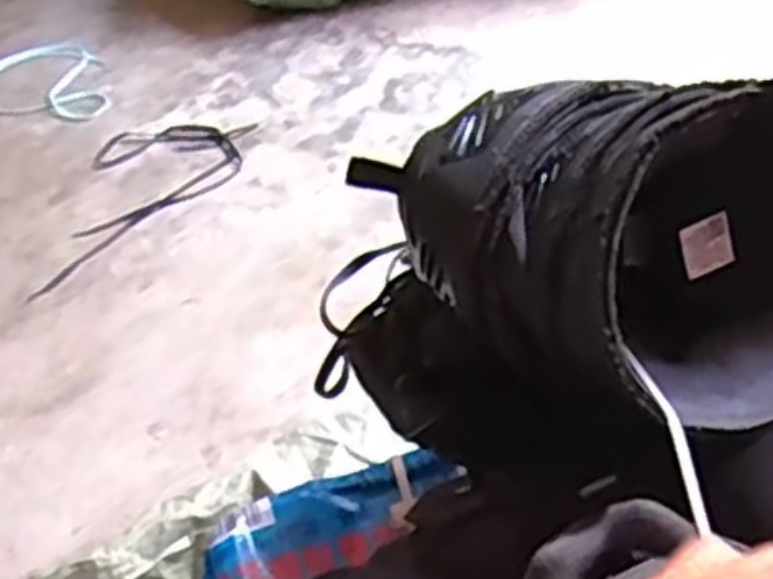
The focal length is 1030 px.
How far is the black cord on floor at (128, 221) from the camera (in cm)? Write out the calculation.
Edges: (27, 299), (242, 164)
True size ~ 33.0 cm
Apparent size = sqrt((242 - 27)**2 + (299 - 164)**2) = 254 px
Depth = focal length * true size / apparent size = 1030 * 33.0 / 254 = 133.8 cm
